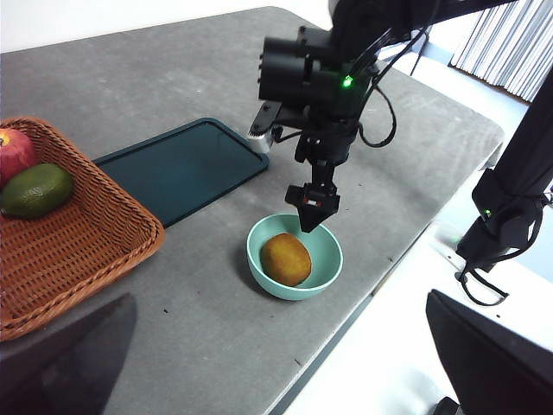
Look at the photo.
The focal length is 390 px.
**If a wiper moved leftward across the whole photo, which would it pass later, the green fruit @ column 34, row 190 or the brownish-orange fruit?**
the green fruit

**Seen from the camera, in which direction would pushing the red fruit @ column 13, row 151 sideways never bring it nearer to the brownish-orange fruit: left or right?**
left

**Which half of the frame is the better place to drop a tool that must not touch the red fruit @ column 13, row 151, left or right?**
right

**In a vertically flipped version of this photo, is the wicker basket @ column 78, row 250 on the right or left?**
left

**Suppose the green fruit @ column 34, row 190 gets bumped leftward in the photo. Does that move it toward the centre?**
no

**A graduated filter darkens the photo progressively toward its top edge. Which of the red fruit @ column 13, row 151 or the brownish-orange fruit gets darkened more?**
the red fruit

